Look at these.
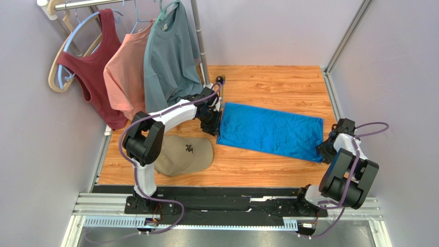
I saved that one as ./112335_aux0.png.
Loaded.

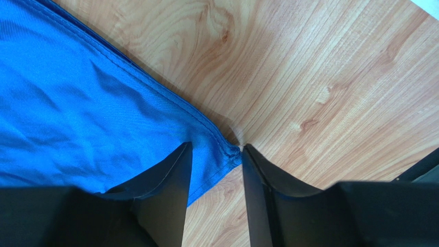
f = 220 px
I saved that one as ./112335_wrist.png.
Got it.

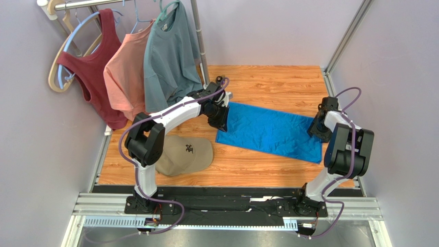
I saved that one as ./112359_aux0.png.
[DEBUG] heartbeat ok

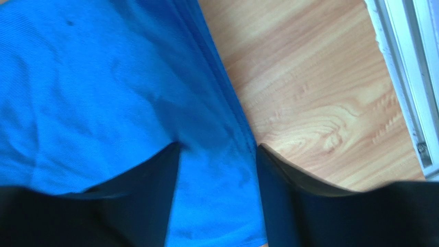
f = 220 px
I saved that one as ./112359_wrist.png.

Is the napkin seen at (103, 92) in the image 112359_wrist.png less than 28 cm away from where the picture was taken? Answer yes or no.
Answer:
Yes.
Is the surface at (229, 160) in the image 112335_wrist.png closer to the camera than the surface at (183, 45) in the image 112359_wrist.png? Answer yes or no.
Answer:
No.
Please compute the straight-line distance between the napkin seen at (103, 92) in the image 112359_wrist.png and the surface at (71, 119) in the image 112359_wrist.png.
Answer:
About 2.8 cm.
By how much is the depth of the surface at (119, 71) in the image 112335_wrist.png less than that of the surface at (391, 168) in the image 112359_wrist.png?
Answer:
5.4 cm.
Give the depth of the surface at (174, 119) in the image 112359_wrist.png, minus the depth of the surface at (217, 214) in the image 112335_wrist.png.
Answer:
-5.4 cm.
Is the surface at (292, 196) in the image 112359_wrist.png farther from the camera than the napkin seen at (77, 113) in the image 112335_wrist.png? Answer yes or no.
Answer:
No.
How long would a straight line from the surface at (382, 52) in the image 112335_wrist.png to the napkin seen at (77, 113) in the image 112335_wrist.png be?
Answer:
About 18.8 cm.
